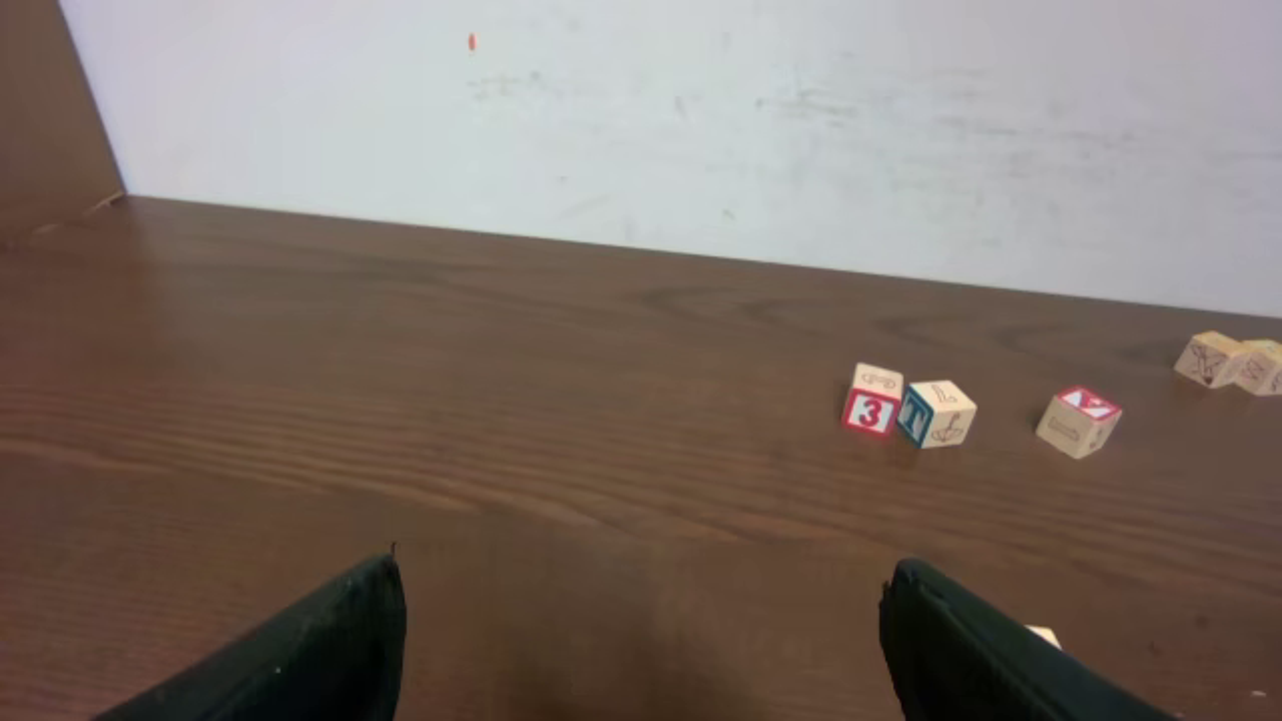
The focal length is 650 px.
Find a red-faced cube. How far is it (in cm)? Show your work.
Location: (874, 397)
Edges: (864, 432), (882, 370)
Apparent size = sqrt((882 - 864)^2 + (432 - 370)^2) = 65 px
Actual size ≈ 3.9 cm
Depth = focal length * actual size / apparent size = 650 * 3.9 / 65 = 39.0 cm
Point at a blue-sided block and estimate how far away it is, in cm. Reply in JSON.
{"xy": [914, 413], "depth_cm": 38.7}
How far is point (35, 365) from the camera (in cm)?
39.3
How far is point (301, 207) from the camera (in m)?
0.61
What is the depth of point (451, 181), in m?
0.58
